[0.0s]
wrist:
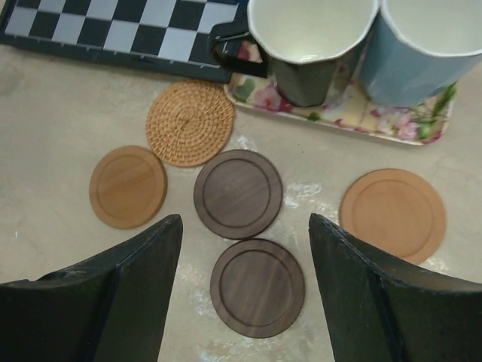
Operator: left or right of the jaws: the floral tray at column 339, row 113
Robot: right
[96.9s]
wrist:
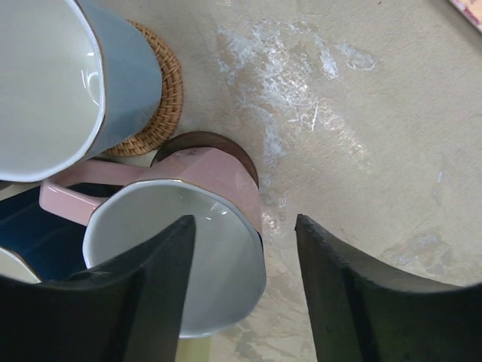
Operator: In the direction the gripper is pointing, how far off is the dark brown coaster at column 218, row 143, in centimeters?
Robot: 8.9
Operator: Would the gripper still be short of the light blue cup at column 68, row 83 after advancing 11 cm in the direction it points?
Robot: no
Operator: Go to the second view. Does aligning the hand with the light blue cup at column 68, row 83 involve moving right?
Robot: no
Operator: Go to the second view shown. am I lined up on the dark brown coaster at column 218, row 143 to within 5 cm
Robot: yes
